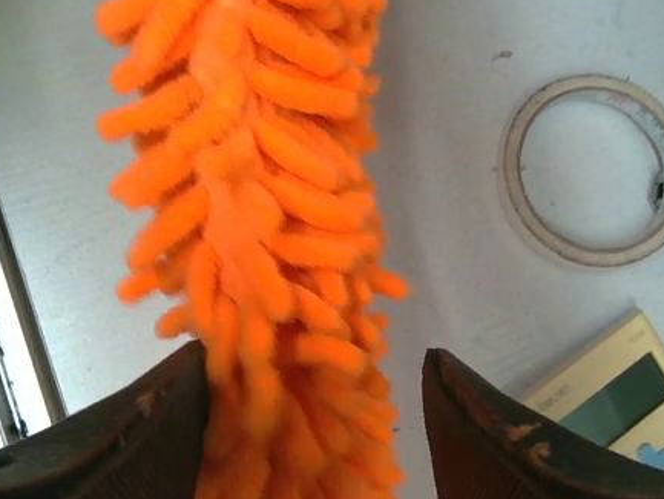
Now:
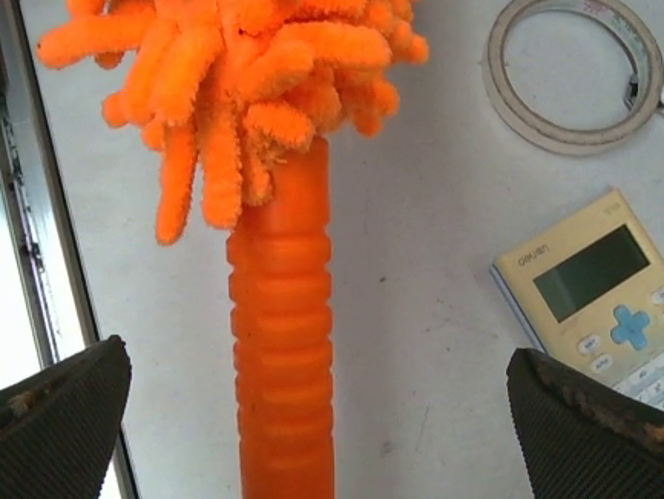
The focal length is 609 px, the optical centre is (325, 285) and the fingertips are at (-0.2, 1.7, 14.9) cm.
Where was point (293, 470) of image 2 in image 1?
out of view
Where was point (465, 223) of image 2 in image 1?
[480, 361]
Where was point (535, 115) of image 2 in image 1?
[555, 234]
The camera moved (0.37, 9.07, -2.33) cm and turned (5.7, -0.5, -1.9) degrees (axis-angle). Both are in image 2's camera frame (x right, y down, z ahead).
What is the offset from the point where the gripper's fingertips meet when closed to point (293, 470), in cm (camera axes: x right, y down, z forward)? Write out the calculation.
In image 1: out of view, so can't triangulate
Depth by eye ~ 14.0 cm
Right of the camera = (x - centre x) * depth / focal length = (293 - 325) * 14.0 / 609 = -0.7 cm
Down from the camera = (y - centre y) * depth / focal length = (470 - 285) * 14.0 / 609 = 4.3 cm
From the fingertips = (right, down, depth) - fingertips = (-0.7, 4.3, 14.0) - (-0.2, 1.7, 14.9) = (-0.5, 2.6, -0.9) cm
Between the fingers? maybe
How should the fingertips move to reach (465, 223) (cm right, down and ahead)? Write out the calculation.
In image 1: (480, 361)
Lens distortion: small
Corrected for the turn = (480, 361) rotated by (-5.7, 0.5, 1.9) degrees = (485, 429)
Disparity in y = 429 - 223 = 206 px
Pixels from centre = 429 - 285 = 144 px
Depth = (focal length * move down - pixels from centre * move ahead) / disparity = (609 * 9.07 - 144 * (-2.33)) / 206 = (5523.63 - (-335.52)) / 206 = 5859.15 / 206 = 28.4 cm
Right of the camera = (x - centre x) * depth / focal length = (465 - 325) * 28.4 / 609 = 6.5 cm
Down from the camera = (y - centre y) * depth / focal length = (223 - 285) * 28.4 / 609 = -2.9 cm
From the fingertips = (right, down, depth) - fingertips = (6.5, -2.9, 28.4) - (-0.2, 1.7, 14.9) = (6.7, -4.6, 13.5) cm
Between the fingers? no
